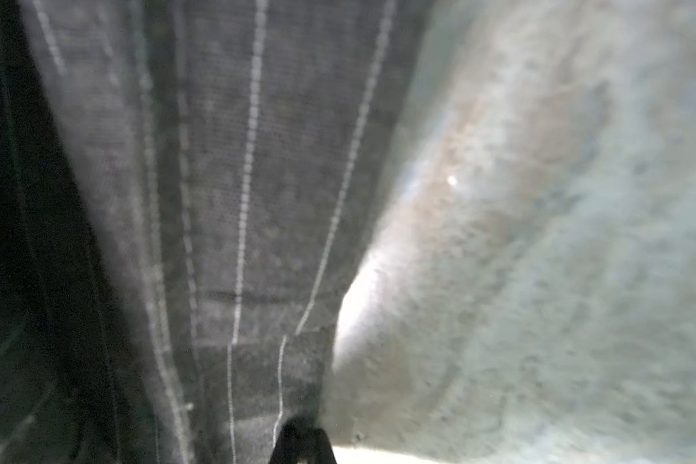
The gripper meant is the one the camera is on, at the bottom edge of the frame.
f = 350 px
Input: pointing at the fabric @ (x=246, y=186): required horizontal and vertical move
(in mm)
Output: 7 millimeters to the left, 71 millimeters up
